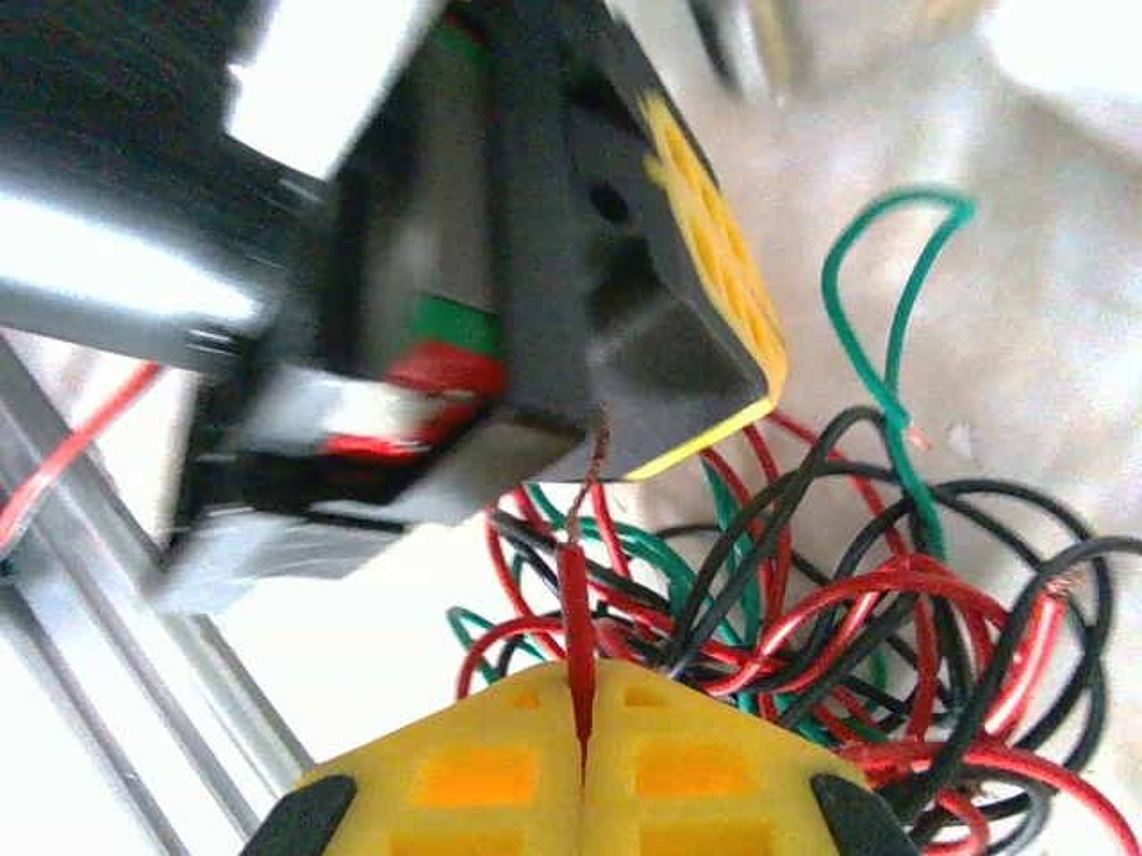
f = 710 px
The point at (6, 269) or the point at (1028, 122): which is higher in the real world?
point at (6, 269)
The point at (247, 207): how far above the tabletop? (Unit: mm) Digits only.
135
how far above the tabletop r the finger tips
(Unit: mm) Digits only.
95
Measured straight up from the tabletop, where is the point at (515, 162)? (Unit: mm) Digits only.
124
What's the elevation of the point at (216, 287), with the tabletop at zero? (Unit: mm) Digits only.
132
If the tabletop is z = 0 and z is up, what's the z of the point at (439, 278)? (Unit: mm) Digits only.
136
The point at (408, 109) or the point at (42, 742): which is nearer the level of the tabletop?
point at (42, 742)
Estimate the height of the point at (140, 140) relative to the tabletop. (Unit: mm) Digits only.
142
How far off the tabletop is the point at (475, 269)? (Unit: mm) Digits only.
132
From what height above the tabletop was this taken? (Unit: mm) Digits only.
186
